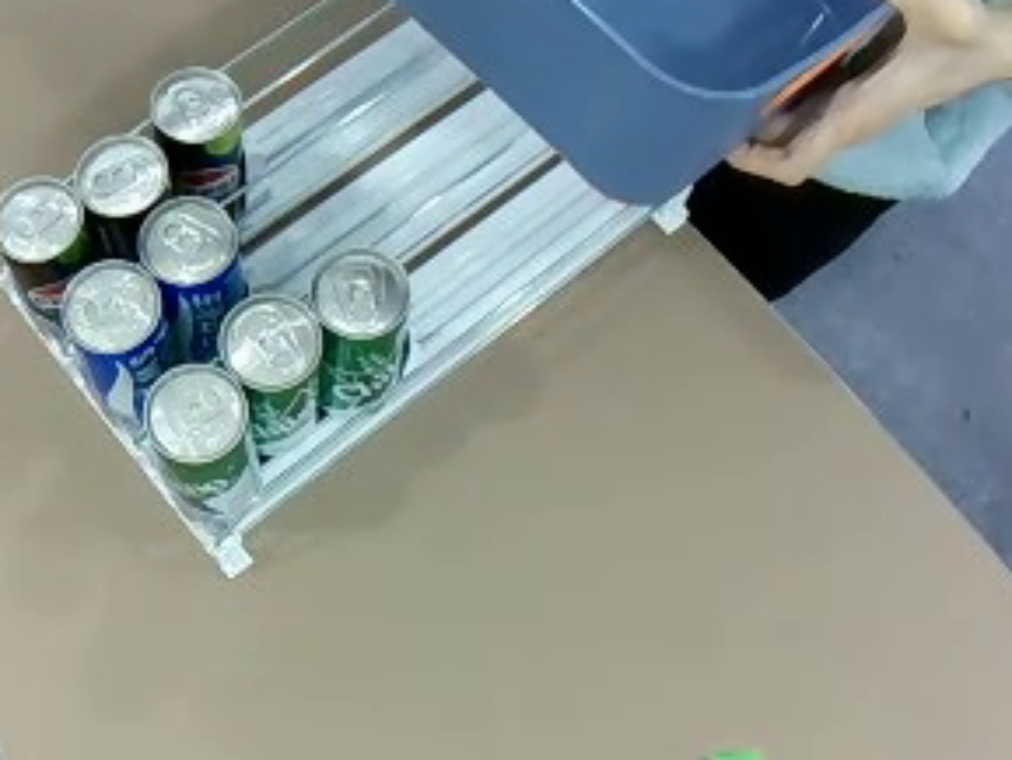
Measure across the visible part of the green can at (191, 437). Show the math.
Actual size ≈ 5.0 cm
Opposite edges: (148, 437), (250, 437)
Size in pixels = 250 - 148 = 102 px
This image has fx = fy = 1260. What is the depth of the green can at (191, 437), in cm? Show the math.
Depth = focal length * actual size / size in pixels = 1260 * 5.0 / 102 = 61.8 cm
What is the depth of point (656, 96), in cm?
48.2
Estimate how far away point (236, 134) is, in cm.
69.9
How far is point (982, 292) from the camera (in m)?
1.779
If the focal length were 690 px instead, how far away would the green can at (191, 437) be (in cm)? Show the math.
Depth = focal length * actual size / size in pixels = 690 * 5.0 / 102 = 33.8 cm
